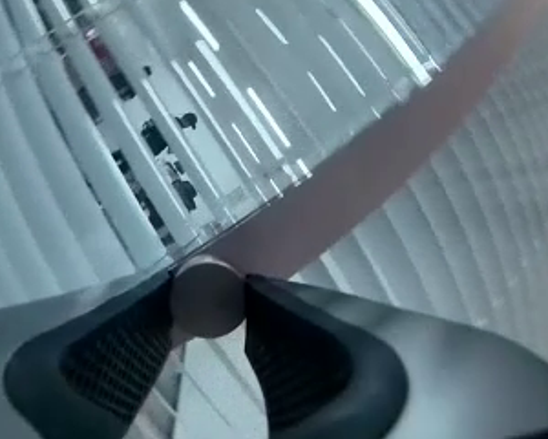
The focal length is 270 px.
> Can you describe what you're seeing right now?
My two dark gripper fingers are on either side of a round greyish knob-like object, in front of a pale, shiny, ribbed surface with bright streaks and a curved brownish band.
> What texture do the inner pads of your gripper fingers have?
Fine ridges or a grid
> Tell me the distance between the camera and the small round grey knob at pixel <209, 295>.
around 4.2 inches
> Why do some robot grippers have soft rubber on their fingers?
Soft rubber adds grip and helps avoid damaging the things being held.
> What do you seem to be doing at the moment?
Gripping a round, knob-like object
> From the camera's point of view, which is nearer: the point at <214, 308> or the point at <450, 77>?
the point at <214, 308>
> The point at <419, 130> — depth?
around 5.2 inches
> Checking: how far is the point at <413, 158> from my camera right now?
around 5.2 inches
